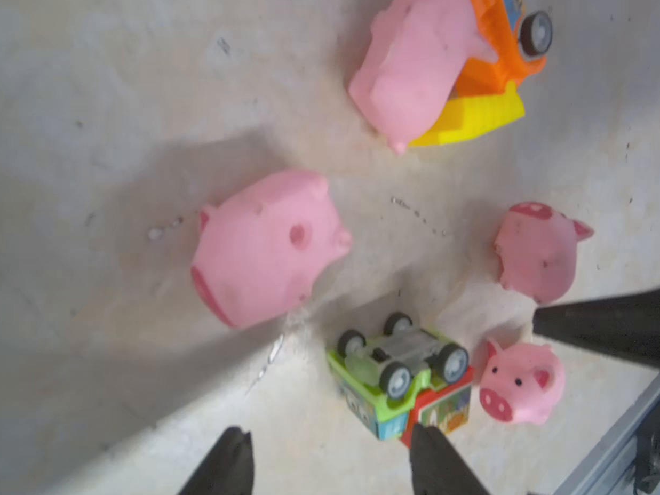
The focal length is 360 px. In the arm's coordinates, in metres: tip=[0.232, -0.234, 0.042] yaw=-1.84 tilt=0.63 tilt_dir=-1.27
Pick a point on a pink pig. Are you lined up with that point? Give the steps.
Pink pig: pixel (272, 237)
Where the gripper would land if lowered straight down: (272, 377)
Offset right in the picture: about -0.010 m
Offset up in the picture: about 0.048 m
Picture right, in the arm's axes = (cos(yaw), sin(yaw)) = (cos(-1.84), sin(-1.84)) = (-0.266, -0.964)
Picture up, in the arm's axes = (-sin(yaw), cos(yaw)) = (0.964, -0.266)
Move = offset right * picture right + offset up * picture up = -0.010 * (-0.266, -0.964) + 0.048 * (0.964, -0.266) = (0.049, -0.003) m
Target = tip + move = (0.232, -0.234) + (0.049, -0.003) = (0.281, -0.237) m
Length of the move = sqrt(0.049^2 + (-0.003)^2) = 0.049 m
Lined up (within 0.02 m)? 0.049 >= 0.02, so no
